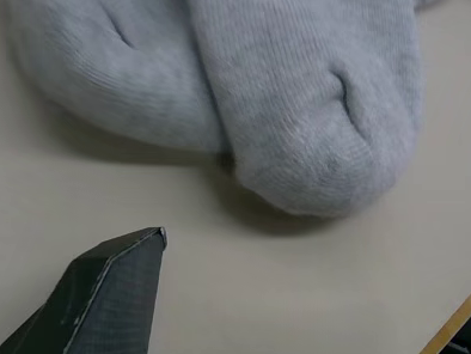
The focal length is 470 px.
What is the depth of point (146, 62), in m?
0.098
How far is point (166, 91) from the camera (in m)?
0.099
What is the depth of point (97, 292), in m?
0.068
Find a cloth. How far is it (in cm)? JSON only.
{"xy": [251, 36], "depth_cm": 10.4}
